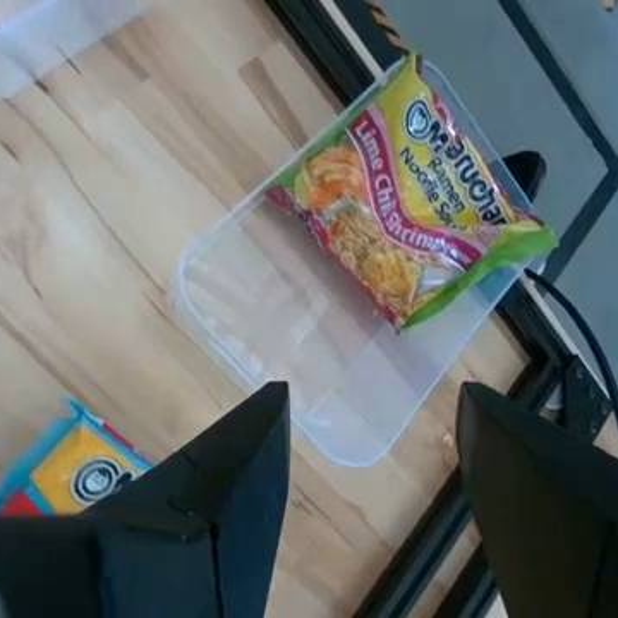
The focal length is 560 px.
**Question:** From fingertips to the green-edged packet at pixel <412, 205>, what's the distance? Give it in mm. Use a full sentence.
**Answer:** Measured at the fingertips, my distance to the green-edged packet at pixel <412, 205> is 223 mm.

